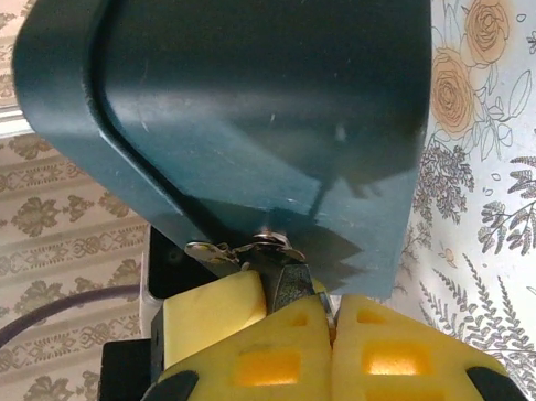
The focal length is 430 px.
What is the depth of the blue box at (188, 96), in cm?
7.7
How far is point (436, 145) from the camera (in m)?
0.227
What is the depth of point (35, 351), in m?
0.639
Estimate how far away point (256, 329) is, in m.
0.076
